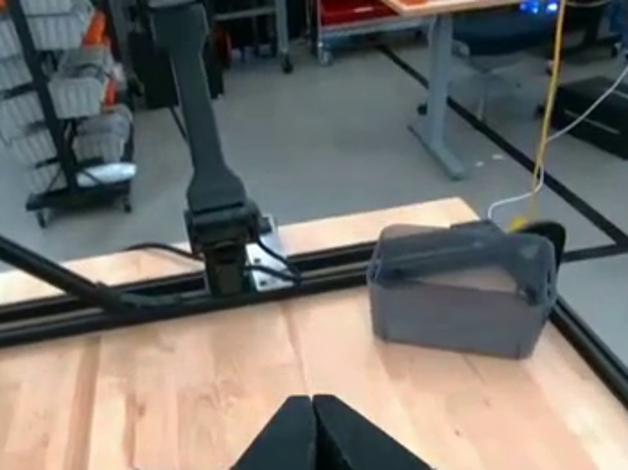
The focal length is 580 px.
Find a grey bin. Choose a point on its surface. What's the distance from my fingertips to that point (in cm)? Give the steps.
Where the fingertips would meet: at (308, 416), depth ≈ 10.9 cm
Grey bin: at (490, 262), depth ≈ 64.8 cm
Ahead = object depth - fingertip depth = 64.8 - 10.9 = 53.9 cm
Right of the fingertips ≈ 25.7 cm
Down from the fingertips ≈ -8.1 cm
Straight-line distance = √(ahead² + right² + down²) = √(53.9² + 25.7² + (-8.1)²) = 60.3 cm
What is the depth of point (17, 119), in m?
2.477
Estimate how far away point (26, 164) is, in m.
2.556
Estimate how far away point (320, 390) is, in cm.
61.6
